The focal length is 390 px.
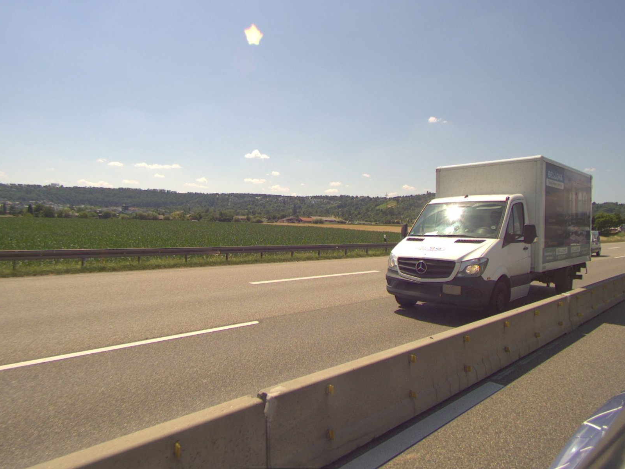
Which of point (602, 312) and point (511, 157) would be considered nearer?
point (602, 312)

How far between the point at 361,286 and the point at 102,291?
6.42 m

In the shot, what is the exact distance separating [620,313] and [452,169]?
13.6 ft

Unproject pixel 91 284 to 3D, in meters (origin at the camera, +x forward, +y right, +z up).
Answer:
(9.86, -5.84, -1.28)

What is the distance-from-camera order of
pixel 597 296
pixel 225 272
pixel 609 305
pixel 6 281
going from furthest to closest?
pixel 225 272
pixel 6 281
pixel 609 305
pixel 597 296

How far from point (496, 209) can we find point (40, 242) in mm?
39208

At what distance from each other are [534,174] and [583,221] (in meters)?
2.89

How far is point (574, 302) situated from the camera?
637cm

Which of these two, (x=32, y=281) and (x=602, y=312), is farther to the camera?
(x=32, y=281)

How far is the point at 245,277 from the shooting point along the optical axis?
11928 mm

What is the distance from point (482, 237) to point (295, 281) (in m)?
5.56

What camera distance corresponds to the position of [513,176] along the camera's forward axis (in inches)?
334

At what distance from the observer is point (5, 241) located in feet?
114

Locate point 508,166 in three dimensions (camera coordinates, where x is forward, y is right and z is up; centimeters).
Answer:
(855, 413, 138)

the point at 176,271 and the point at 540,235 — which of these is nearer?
the point at 540,235

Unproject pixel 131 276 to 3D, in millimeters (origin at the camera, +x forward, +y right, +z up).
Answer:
(11754, -5649, -1251)

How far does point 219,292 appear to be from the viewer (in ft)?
29.4

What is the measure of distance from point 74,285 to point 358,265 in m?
10.6

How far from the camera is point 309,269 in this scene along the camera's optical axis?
14503 millimetres

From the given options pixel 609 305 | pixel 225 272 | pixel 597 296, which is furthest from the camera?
pixel 225 272

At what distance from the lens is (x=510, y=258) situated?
7088 mm

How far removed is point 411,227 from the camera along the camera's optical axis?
8.85 meters

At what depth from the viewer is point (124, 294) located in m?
8.57
